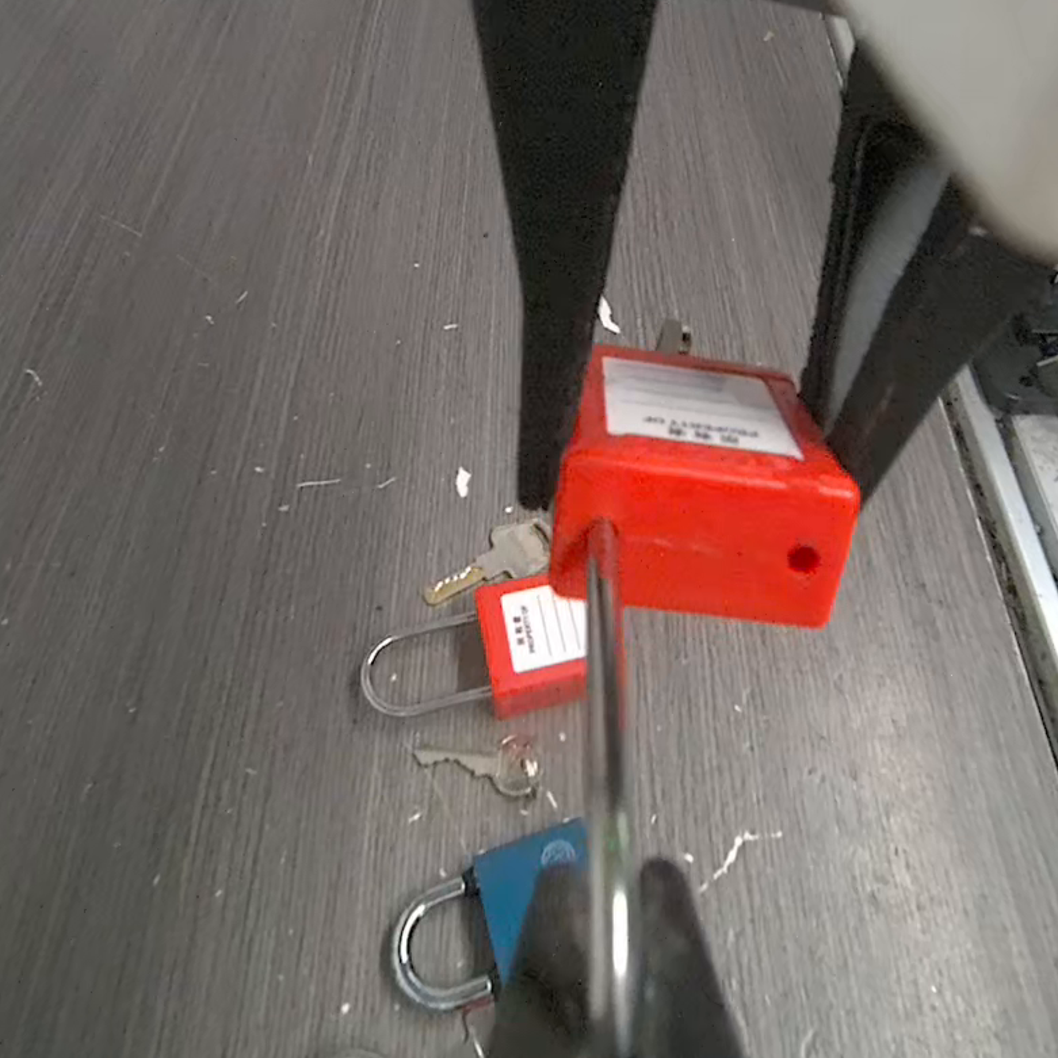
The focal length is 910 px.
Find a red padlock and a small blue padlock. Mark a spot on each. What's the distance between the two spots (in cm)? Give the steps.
Red padlock: pixel (701, 462), depth ≈ 11.7 cm
Small blue padlock: pixel (503, 874), depth ≈ 26.7 cm
Gap in the image plane ≈ 13.0 cm
Depth gap = 26.7 − 11.7 = 15.0 cm
Straight-line distance = √(gap in the image plane² + depth gap²) = √(13.0² + 15.0²) = 19.8 cm
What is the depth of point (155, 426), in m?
0.38
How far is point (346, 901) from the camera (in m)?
0.27
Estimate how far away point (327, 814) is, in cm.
28.6
